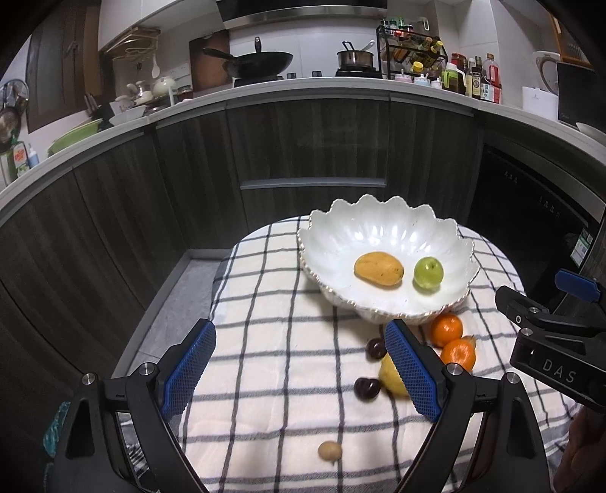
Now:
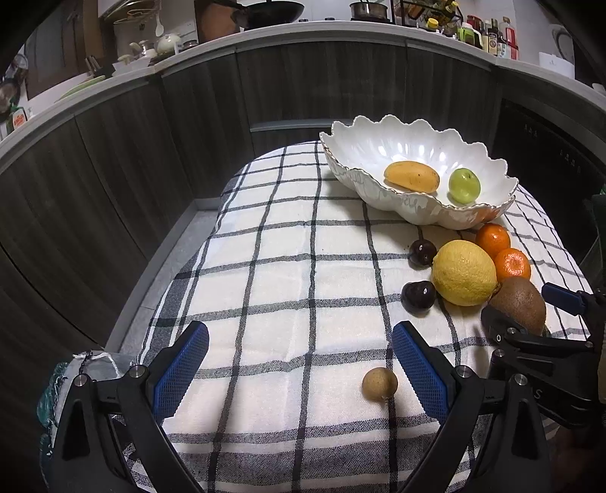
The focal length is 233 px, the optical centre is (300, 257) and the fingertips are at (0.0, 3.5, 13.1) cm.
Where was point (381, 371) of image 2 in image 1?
[331, 443]
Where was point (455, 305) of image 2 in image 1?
[398, 394]
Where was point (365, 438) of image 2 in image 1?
[320, 484]
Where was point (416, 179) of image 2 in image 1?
[380, 277]
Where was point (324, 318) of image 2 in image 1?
[295, 403]
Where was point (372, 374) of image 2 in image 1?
[325, 444]
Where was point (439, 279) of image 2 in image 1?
[382, 378]
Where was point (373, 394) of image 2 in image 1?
[326, 457]
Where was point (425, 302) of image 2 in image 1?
[371, 393]
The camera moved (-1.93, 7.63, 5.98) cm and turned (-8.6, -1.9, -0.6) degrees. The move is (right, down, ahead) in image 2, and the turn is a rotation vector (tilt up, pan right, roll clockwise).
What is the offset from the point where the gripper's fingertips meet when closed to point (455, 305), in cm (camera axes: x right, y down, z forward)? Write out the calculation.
In image 1: (398, 394)
Lens distortion: too large to triangulate
Depth by eye ≈ 17.3 cm
Right of the camera ≈ 13.9 cm
Down from the camera ≈ 4.3 cm
From the fingertips = (right, down, depth) − fingertips = (13.9, 4.3, 17.3) − (0.0, 3.5, 13.1) = (13.9, 0.8, 4.2) cm
Between the fingers? no
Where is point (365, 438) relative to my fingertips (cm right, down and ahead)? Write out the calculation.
In image 1: (320, 484)
Lens distortion: too large to triangulate
Depth by eye ≈ 11.1 cm
Right of the camera ≈ 4.2 cm
Down from the camera ≈ 11.6 cm
From the fingertips = (right, down, depth) − fingertips = (4.2, 11.6, 11.1) − (0.0, 3.5, 13.1) = (4.2, 8.1, -2.0) cm
Between the fingers? no
